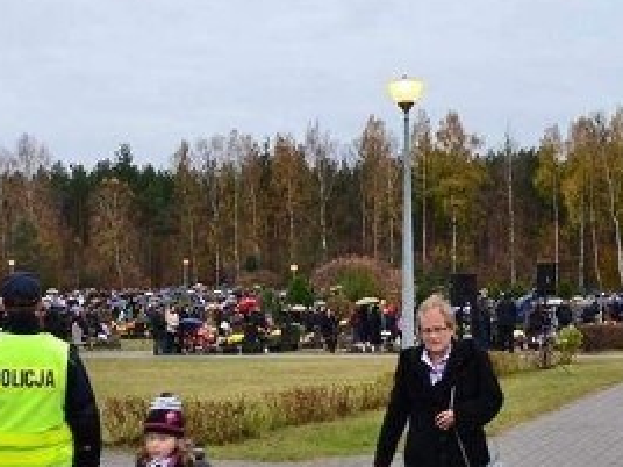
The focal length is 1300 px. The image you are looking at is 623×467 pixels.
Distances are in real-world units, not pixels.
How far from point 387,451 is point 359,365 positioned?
1822 cm

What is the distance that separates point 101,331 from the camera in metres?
36.5

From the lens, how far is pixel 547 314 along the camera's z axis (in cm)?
3331

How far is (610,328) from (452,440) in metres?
29.4

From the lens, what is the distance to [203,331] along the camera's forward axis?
33105 mm

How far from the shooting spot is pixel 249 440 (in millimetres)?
14214

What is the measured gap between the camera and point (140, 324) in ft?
138

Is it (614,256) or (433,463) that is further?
(614,256)

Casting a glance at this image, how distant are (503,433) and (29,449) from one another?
10.5 m

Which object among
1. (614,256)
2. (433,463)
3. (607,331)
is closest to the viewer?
(433,463)

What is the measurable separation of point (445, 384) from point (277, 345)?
27.3 m

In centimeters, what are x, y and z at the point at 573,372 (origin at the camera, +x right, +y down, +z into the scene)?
(485, 262, 2457)

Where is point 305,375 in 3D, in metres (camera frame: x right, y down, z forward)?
(-0.10, 2.45, 22.31)

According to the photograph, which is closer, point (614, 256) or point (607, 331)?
point (607, 331)

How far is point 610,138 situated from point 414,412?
250 ft

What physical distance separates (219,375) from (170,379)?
3.30 ft

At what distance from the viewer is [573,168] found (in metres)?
80.0

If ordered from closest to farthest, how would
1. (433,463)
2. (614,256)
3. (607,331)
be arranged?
(433,463)
(607,331)
(614,256)

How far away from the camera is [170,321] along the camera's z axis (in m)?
31.8

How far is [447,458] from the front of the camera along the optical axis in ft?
20.9

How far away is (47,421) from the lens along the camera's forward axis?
5.35 meters

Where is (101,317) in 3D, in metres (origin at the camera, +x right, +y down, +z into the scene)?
(-6.63, 2.63, 40.41)
